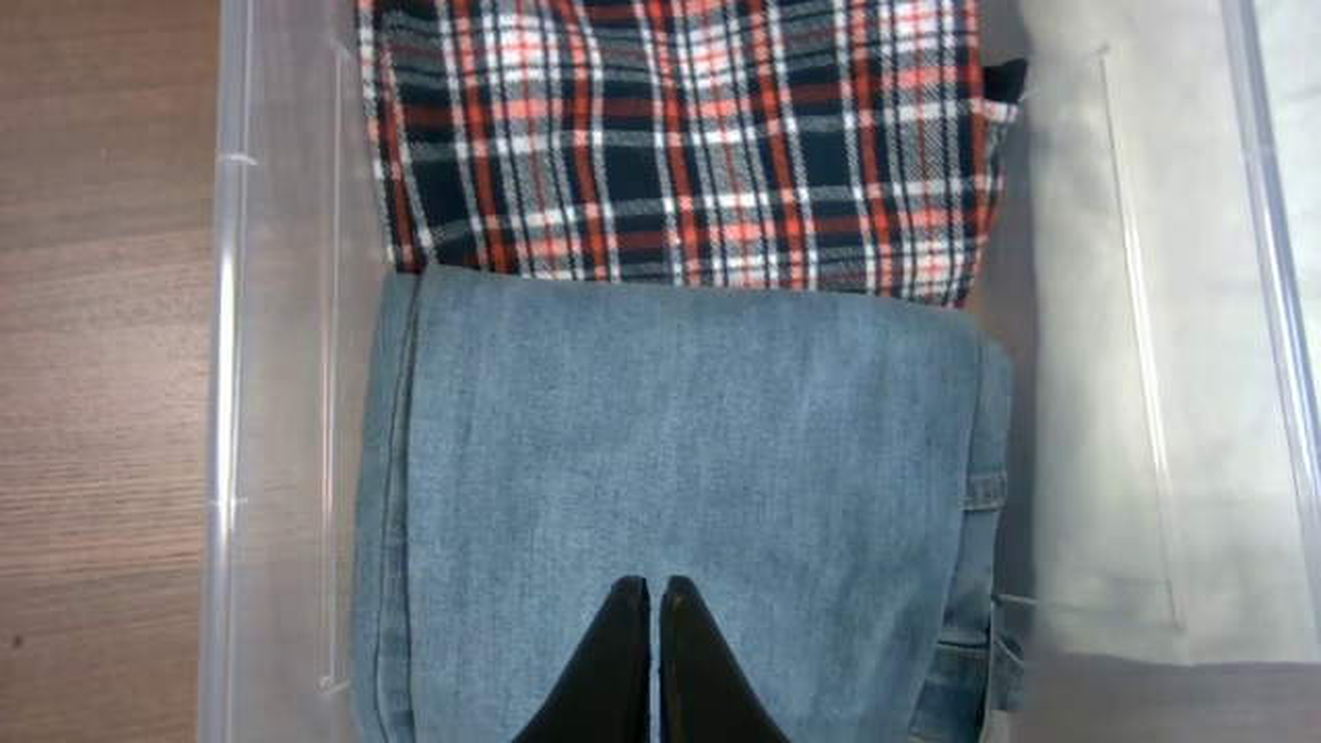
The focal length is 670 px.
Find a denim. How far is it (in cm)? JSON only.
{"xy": [739, 440], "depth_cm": 21.5}
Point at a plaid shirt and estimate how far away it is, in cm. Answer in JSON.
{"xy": [713, 143], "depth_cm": 25.1}
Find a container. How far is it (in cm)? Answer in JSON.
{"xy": [1140, 300], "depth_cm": 27.5}
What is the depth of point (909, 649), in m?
0.216
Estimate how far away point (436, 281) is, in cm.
21.8
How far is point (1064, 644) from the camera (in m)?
0.274
